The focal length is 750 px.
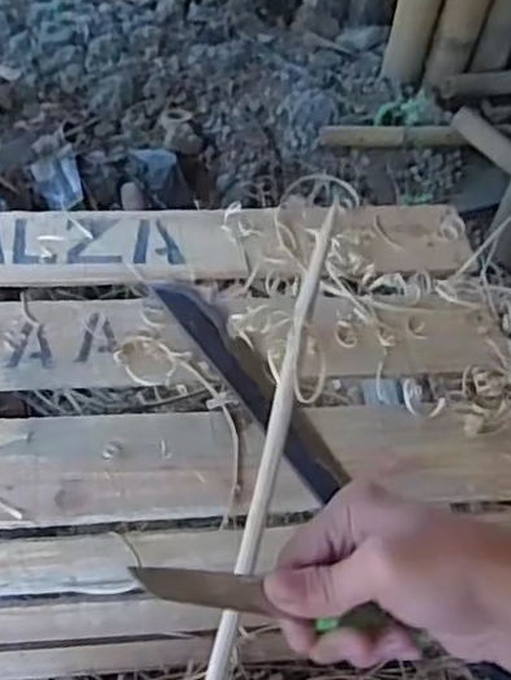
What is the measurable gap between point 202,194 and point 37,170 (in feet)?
0.987

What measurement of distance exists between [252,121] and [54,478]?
3.633 ft

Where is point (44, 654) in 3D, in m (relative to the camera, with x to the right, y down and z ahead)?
(-0.211, 0.316, 0.696)

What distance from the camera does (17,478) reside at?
53.3 centimetres

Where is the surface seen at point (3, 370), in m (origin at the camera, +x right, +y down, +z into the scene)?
(-0.206, 0.025, 0.592)

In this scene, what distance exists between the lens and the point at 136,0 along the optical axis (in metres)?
1.744

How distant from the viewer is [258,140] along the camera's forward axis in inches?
58.47

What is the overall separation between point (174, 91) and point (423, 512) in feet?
4.414

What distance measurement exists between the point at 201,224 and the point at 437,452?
31.2 cm

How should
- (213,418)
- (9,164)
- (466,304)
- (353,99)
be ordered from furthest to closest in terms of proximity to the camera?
(353,99) > (9,164) > (466,304) > (213,418)

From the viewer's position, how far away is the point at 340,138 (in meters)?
1.469

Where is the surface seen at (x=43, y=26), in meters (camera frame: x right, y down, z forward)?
(-0.445, -0.641, 1.618)

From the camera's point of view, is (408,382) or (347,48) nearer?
(408,382)

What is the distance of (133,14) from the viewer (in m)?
1.692

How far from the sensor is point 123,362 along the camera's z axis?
604 mm

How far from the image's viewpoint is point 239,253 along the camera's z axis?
0.719m

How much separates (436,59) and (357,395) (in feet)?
3.765

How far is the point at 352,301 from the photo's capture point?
2.224 ft

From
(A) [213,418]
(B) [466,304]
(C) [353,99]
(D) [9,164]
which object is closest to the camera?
(A) [213,418]

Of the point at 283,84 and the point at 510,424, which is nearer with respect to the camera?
the point at 510,424

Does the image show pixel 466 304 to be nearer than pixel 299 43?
Yes

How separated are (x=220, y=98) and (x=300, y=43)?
263mm

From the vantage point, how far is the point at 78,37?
160.6 centimetres
